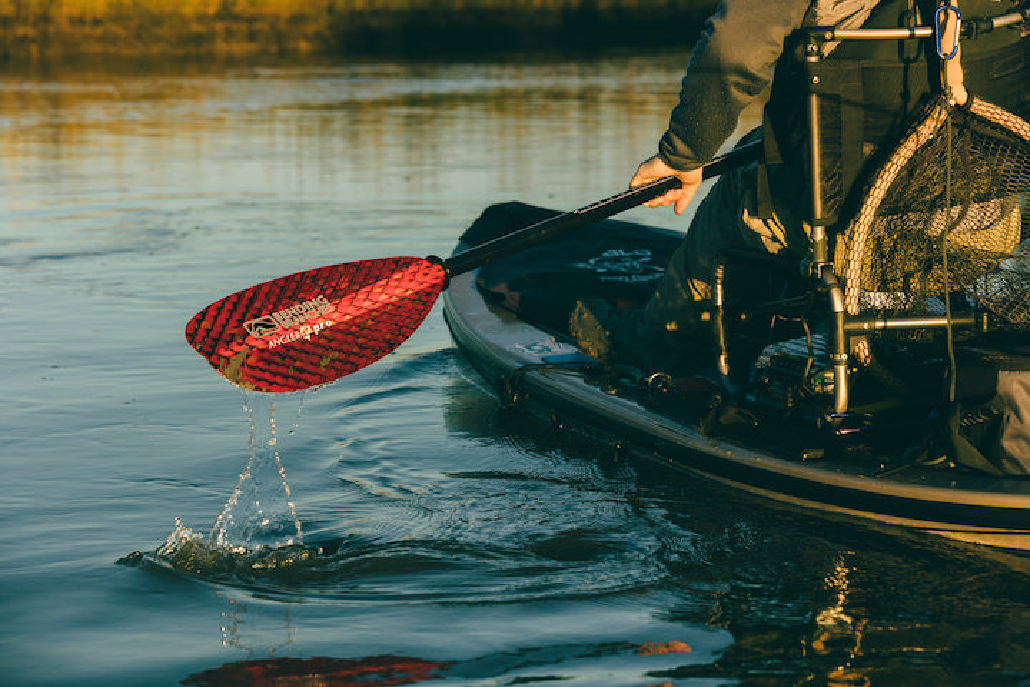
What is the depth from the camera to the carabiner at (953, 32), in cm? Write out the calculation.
Opposite edges: (948, 3), (946, 59)
True size across the line of sight ~ 14.4 cm
Size in the image = sqrt((948 - 946)**2 + (59 - 3)**2) = 56 px
Focal length ~ 1360 px
Distance = focal length * true size / size in the image = 1360 * 14.4 / 56 = 349.7 cm
